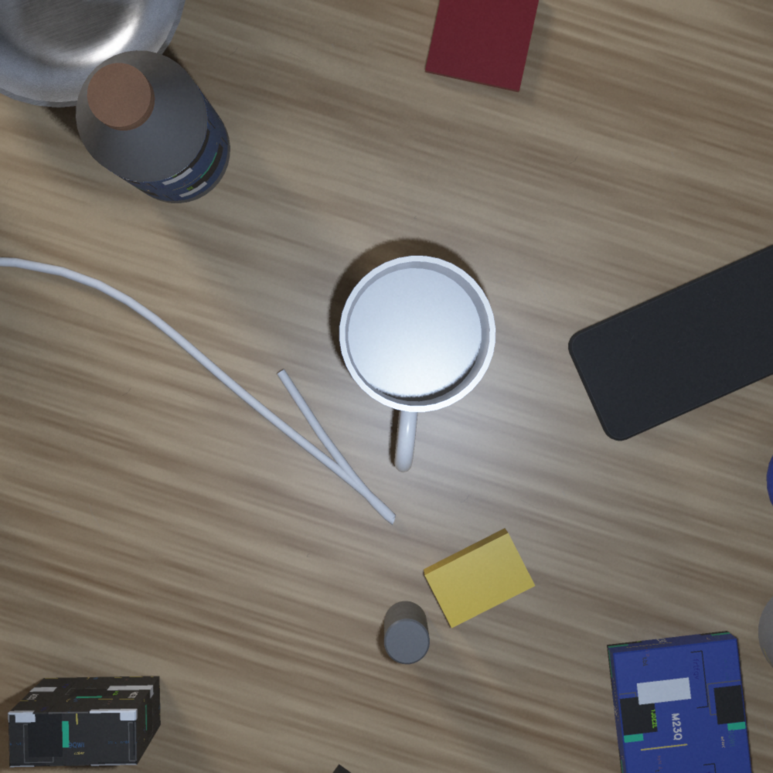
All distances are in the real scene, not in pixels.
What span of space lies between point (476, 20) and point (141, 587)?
39.5cm

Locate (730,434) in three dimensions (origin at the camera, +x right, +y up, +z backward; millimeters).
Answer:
(208, -29, -914)

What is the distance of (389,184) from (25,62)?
0.227m

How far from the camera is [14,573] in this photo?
0.916m

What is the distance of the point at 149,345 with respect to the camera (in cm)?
91.3

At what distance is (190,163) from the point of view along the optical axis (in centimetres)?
79.4

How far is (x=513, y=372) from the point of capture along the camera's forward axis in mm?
913

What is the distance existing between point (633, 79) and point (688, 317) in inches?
5.78

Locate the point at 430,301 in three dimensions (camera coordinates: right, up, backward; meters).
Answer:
(0.026, 0.051, -0.908)

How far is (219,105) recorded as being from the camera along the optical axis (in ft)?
2.982

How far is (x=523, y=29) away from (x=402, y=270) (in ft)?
0.525

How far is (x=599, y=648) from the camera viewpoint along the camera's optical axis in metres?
0.918

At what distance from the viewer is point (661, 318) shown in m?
0.904

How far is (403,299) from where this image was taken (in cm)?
90.8
